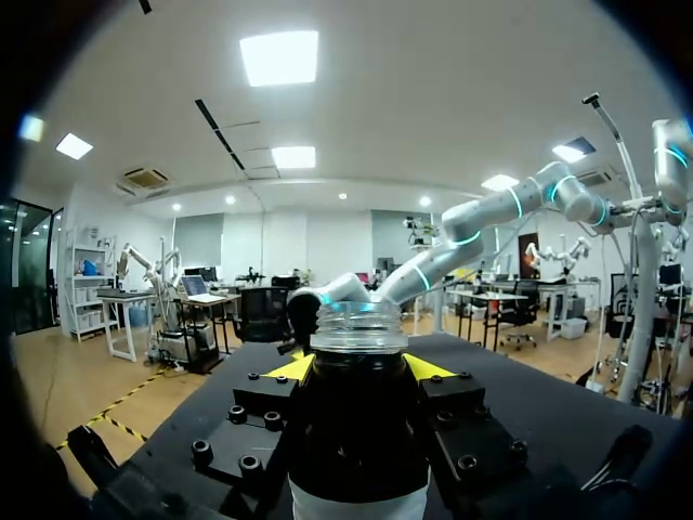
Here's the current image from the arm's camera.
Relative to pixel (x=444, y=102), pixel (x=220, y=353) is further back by 0.62 m.
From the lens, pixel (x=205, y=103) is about 1.25 m away.
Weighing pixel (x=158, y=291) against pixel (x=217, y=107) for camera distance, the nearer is pixel (x=217, y=107).
